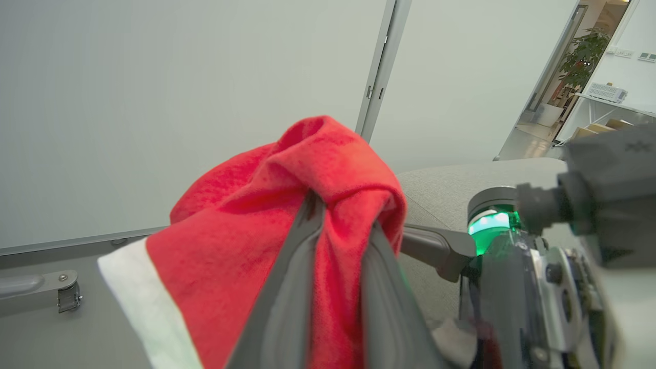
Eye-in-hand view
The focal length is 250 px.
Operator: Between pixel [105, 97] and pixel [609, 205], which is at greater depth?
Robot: pixel [105, 97]
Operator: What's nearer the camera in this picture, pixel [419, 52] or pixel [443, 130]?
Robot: pixel [419, 52]
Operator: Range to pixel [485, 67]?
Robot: 96.4 cm
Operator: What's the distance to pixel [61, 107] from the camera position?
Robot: 43.7 cm
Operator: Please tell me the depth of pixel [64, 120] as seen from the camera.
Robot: 44.8 cm
